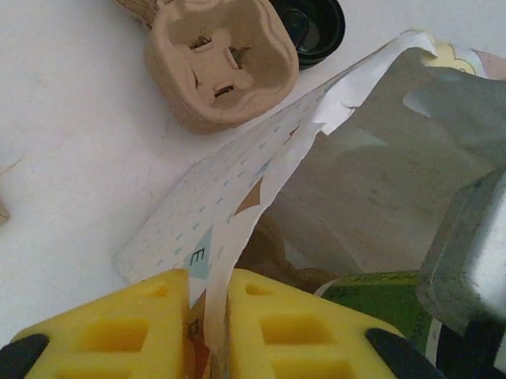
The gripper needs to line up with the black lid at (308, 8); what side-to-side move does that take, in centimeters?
10.5 cm right.
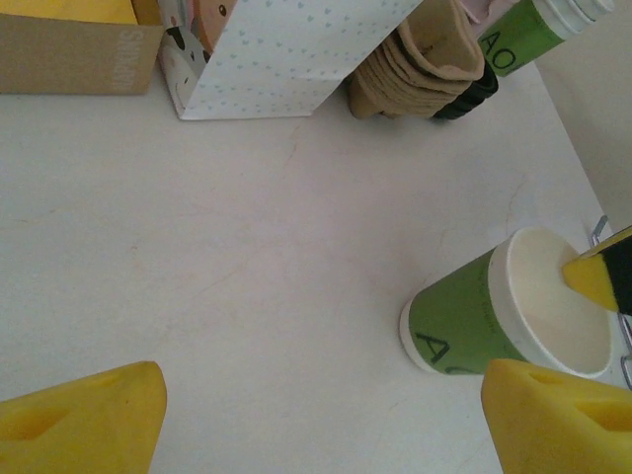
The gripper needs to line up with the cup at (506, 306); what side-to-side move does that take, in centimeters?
9.8 cm right.
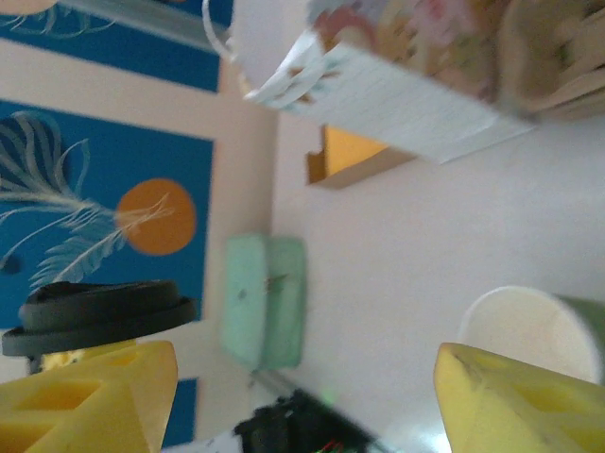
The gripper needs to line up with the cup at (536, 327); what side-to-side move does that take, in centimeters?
18.8 cm right.
